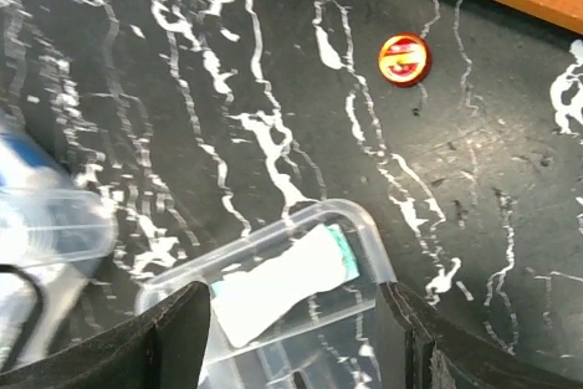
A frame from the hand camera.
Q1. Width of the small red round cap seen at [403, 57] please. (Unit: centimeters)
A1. roughly 2.6cm

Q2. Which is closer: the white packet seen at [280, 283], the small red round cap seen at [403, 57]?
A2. It's the small red round cap.

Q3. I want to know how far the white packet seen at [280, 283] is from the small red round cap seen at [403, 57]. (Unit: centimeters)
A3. roughly 14.1cm

